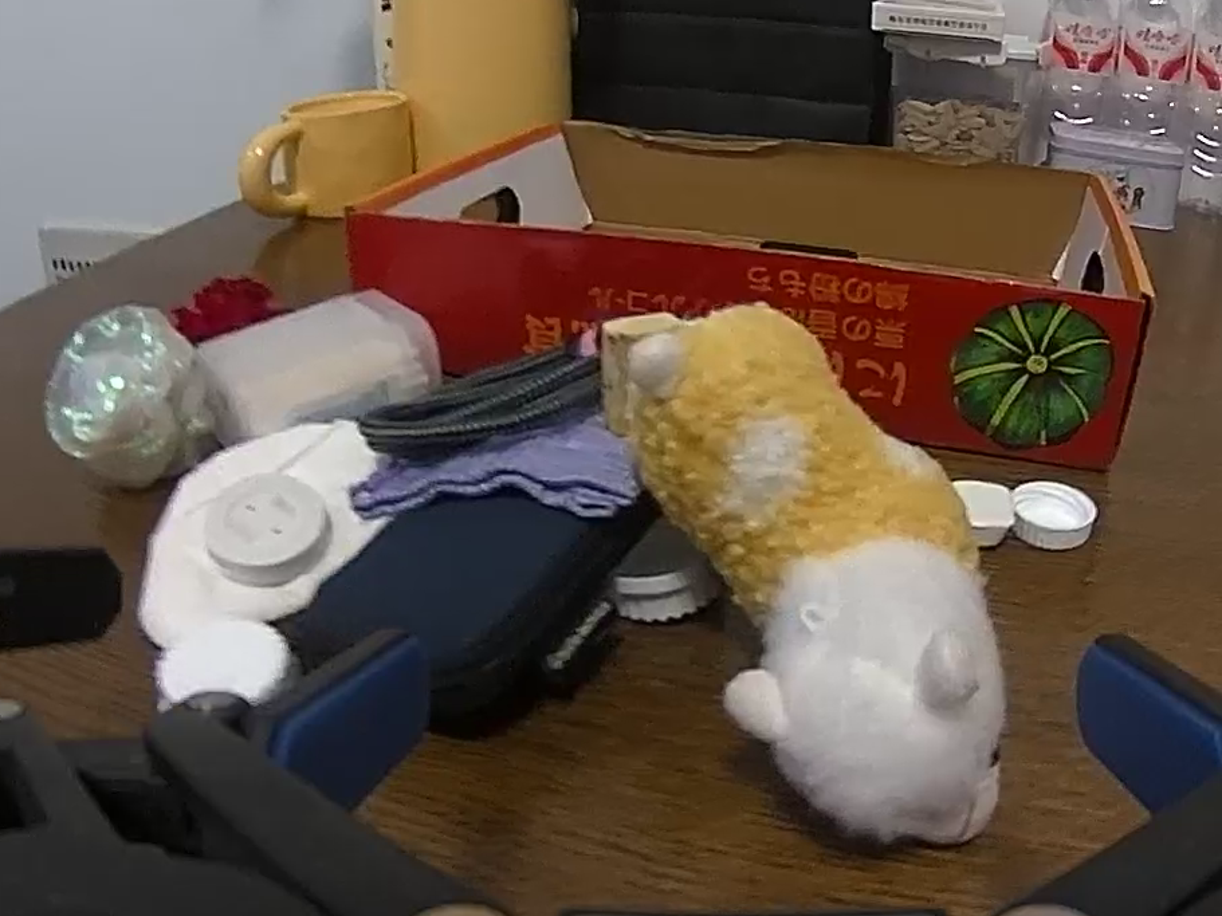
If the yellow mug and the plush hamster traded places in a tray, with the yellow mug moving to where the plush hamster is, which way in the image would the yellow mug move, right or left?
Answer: right
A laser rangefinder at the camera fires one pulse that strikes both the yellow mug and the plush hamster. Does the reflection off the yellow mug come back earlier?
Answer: no
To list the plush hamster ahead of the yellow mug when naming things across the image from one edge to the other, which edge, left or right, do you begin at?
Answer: right
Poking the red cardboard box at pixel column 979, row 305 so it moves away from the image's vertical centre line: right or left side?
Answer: left
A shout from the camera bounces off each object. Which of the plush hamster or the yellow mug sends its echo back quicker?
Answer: the plush hamster
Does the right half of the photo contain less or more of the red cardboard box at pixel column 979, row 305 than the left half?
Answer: more
